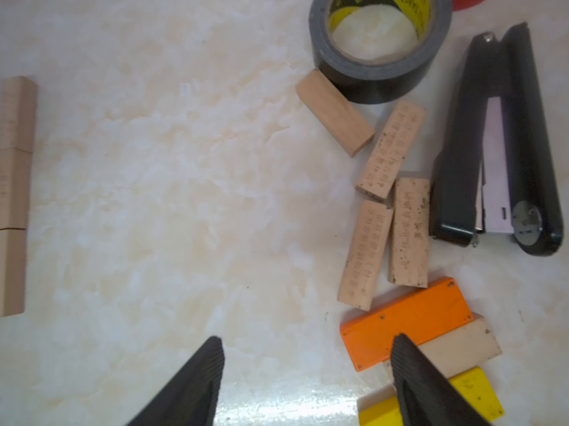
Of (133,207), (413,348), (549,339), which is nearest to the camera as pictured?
(413,348)

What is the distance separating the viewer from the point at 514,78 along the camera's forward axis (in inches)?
6.15

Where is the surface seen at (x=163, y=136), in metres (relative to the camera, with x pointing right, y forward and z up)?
(-0.117, 0.243, 0.069)

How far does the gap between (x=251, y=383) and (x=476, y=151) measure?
0.774 ft

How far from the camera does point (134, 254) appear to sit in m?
0.233

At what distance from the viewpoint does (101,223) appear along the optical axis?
24.4 centimetres

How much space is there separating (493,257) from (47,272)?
1.296 feet

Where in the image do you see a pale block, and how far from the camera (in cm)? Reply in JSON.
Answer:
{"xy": [458, 347], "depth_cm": 15.4}

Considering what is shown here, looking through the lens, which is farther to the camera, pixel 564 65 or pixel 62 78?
pixel 62 78

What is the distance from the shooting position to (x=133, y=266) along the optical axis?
23.1 centimetres

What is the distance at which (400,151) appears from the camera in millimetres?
180

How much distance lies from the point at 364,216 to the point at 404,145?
61mm

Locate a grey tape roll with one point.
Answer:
(377,56)

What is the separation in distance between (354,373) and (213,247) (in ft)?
0.490

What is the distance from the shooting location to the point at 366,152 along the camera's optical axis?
0.200 m

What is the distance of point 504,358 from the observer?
159mm

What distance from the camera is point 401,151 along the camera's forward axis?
179 millimetres

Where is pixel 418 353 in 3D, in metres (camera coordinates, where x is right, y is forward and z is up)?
(0.046, 0.079, -0.045)

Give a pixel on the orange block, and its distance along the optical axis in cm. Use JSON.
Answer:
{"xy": [407, 320], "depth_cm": 16.4}

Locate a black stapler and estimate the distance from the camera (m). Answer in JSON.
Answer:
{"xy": [499, 148], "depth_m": 0.157}

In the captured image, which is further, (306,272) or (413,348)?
(306,272)
